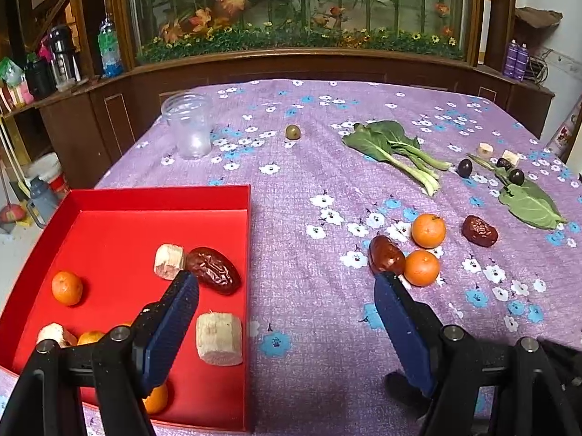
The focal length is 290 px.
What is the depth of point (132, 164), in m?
0.404
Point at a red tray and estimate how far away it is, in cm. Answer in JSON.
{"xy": [167, 195], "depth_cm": 30.1}
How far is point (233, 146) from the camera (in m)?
0.442
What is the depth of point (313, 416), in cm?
15.3
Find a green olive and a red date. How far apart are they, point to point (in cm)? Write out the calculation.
Green olive: pixel (292, 132), depth ≈ 44.8 cm
Red date: pixel (214, 271), depth ≈ 22.5 cm
Offset in the image plane ≈ 17.8 cm
Depth offset = 44.8 - 22.5 = 22.3 cm
Straight-line distance = √(offset in the image plane² + depth offset²) = √(17.8² + 22.3²) = 28.5 cm
